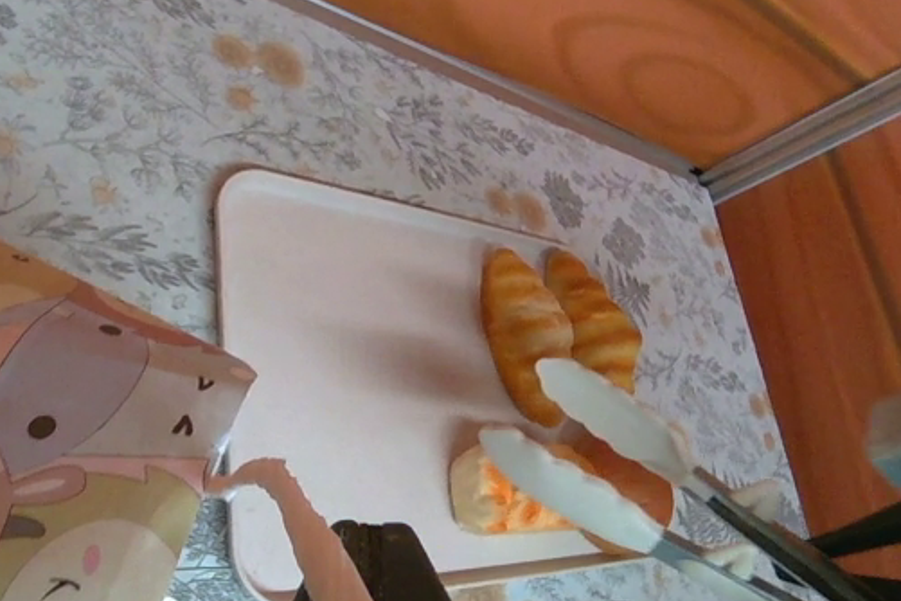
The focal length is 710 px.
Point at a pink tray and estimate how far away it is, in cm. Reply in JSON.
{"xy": [337, 333], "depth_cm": 46.4}
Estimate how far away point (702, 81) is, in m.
0.758
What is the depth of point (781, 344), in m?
0.818
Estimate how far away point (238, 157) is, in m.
0.470
